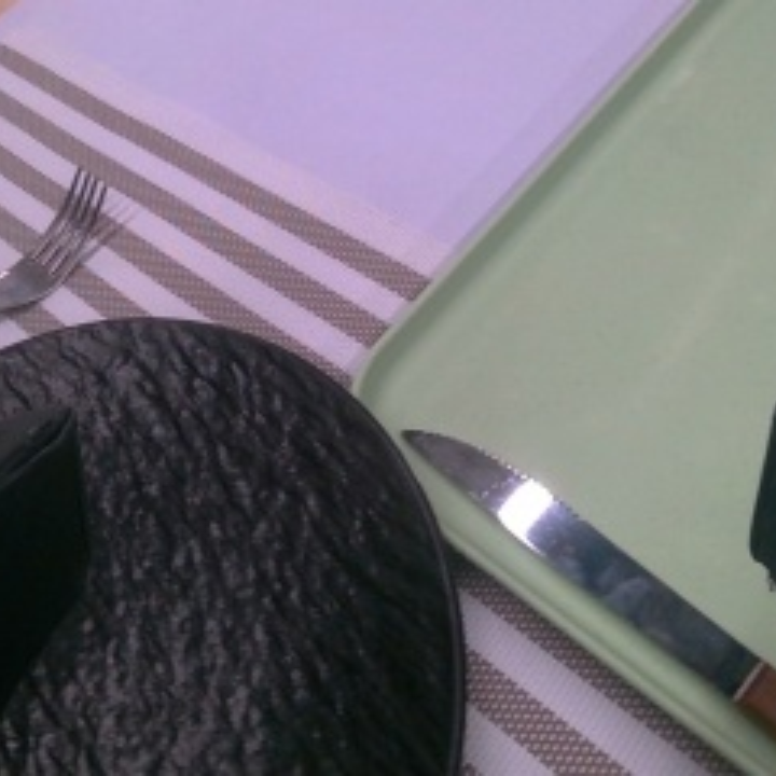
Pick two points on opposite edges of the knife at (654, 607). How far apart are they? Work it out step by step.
Physical size ≈ 1.4 cm
Edge pixels: (637, 630), (668, 589)
Apparent size = √((668 - 637)² + (630 - 589)²) = 51 px
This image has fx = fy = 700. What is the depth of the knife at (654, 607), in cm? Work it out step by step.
Distance from the camera = focal length · physical size / apparent size = 700 · 1.4 / 51 = 19.2 cm
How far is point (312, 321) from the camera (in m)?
0.24
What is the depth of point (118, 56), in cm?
33.5
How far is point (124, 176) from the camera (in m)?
0.29
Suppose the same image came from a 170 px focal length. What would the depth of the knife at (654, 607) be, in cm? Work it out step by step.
Distance from the camera = focal length · physical size / apparent size = 170 · 1.4 / 51 = 4.7 cm
